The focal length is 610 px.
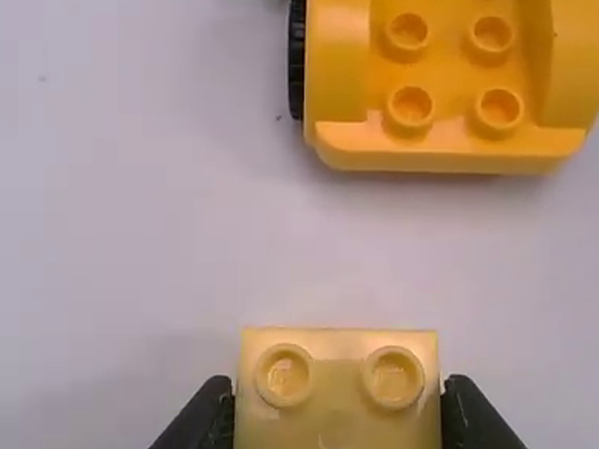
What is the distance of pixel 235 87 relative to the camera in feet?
0.444

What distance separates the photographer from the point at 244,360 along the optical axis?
96mm

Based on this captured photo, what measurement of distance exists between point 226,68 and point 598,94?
78 millimetres

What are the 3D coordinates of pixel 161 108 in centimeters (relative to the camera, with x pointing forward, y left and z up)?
(13.3, 3.0, 2.6)

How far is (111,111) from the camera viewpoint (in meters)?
0.133

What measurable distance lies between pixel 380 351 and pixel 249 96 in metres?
0.068

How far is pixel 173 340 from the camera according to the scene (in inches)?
4.60

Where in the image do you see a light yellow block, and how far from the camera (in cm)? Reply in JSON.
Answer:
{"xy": [334, 445], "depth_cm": 9.1}

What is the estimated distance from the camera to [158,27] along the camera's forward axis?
141mm

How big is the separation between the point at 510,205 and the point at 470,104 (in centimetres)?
2.7

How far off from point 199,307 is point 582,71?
0.084 m

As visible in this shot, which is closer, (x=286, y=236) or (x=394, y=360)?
(x=394, y=360)

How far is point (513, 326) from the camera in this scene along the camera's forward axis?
0.117 m

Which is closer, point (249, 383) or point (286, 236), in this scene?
point (249, 383)

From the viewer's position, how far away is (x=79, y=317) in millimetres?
119

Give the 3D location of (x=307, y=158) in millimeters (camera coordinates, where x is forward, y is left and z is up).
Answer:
(129, -2, 14)

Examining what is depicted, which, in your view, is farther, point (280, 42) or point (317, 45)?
point (280, 42)

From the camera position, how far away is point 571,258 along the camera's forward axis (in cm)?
12.2
